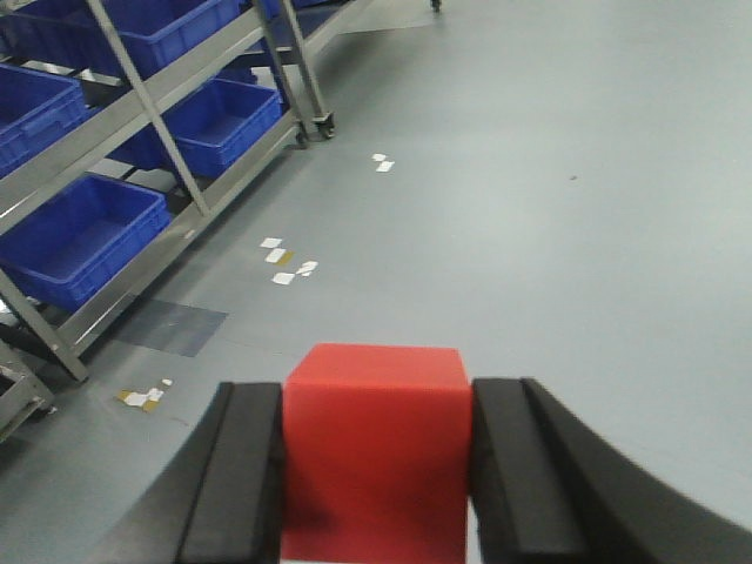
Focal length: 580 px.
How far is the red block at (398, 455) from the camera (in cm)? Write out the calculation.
True size ≈ 3.3 cm
Opposite edges: (285, 452), (469, 457)
Apparent size = √((469 − 285)² + (457 − 452)²) = 184 px
Depth = focal length × true size / apparent size = 580 × 3.3 / 184 = 10.4 cm
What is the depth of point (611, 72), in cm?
233.9
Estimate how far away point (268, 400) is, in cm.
10.5
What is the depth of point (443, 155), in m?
2.12
